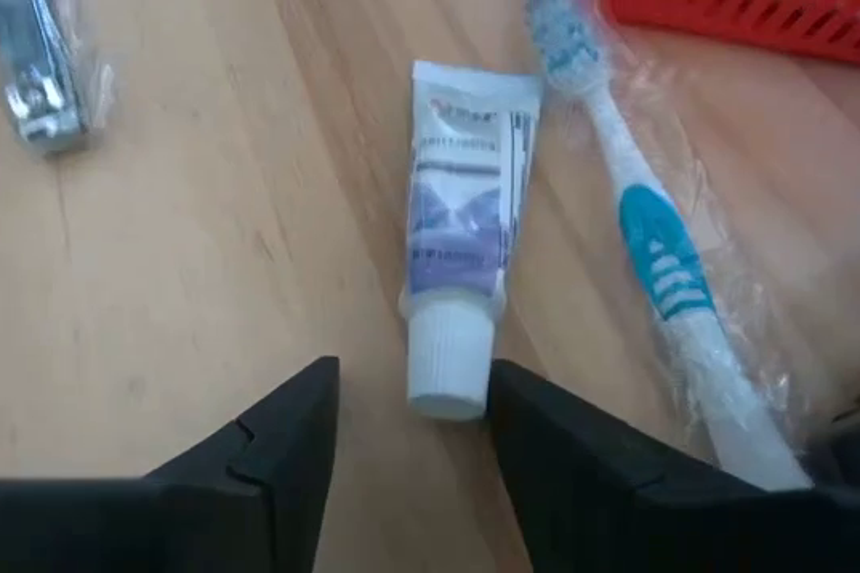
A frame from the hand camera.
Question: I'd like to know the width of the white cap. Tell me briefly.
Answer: I'd estimate 0.6 inches.

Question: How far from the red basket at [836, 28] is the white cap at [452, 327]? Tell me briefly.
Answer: Approximately 5.8 inches.

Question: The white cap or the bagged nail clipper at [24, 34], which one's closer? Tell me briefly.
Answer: The white cap is closer to the camera.

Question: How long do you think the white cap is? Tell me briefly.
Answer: 0.9 inches or so.

